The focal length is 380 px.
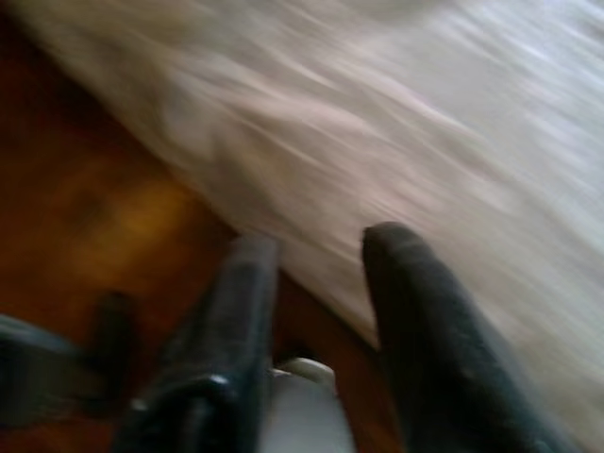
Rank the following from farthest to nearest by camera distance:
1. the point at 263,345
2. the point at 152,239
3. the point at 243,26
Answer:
the point at 152,239 > the point at 243,26 > the point at 263,345

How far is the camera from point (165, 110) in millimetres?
310

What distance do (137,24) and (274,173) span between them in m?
0.149

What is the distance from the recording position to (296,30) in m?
0.274

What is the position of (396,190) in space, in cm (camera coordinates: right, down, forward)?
(7.1, -2.4, 27.5)

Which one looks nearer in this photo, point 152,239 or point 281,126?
point 281,126

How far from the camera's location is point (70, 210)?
939 mm

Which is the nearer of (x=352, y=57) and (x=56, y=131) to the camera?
(x=352, y=57)

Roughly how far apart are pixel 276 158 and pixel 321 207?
51 millimetres

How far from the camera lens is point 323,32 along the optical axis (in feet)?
0.902

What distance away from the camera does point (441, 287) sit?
66 millimetres

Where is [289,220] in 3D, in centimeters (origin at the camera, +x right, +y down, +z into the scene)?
(-0.9, -0.2, 32.5)

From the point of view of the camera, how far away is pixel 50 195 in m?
0.943

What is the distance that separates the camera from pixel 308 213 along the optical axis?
305 mm

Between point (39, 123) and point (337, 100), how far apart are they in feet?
3.170

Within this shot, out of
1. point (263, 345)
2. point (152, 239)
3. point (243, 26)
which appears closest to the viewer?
point (263, 345)

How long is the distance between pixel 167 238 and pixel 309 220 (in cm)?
69.0

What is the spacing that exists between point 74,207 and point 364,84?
0.905 metres

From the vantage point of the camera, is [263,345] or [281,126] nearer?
[263,345]

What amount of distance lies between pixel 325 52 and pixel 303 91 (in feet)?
0.108

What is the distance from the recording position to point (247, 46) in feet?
0.898

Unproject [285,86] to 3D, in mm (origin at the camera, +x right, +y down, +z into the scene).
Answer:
(-10, -99, 274)

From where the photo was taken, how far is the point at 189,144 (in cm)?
32.5
